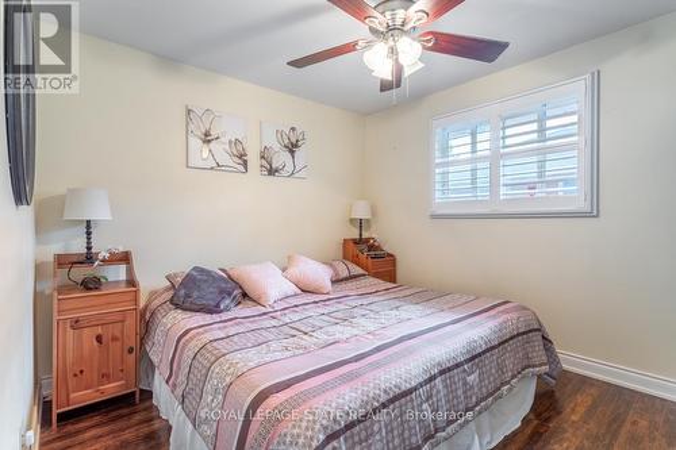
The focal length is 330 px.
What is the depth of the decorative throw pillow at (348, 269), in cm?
336.2
